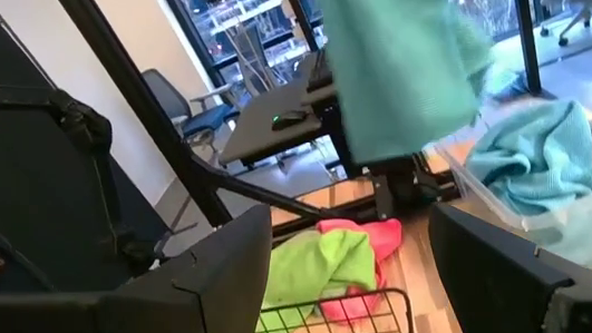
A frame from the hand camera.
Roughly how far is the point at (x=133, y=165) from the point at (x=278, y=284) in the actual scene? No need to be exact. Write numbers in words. three hundred sixteen centimetres
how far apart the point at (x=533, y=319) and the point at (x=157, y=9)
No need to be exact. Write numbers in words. three hundred ninety centimetres
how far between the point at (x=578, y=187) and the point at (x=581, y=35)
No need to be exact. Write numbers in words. three hundred thirty-nine centimetres
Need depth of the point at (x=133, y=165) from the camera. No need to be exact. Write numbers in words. three hundred forty centimetres
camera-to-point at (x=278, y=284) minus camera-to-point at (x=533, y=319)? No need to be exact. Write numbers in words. fifty-four centimetres
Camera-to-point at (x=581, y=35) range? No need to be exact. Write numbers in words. two hundred eighty-four centimetres
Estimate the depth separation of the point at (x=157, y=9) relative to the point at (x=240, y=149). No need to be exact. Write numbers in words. two hundred twenty centimetres
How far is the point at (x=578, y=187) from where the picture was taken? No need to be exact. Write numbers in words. forty-two centimetres
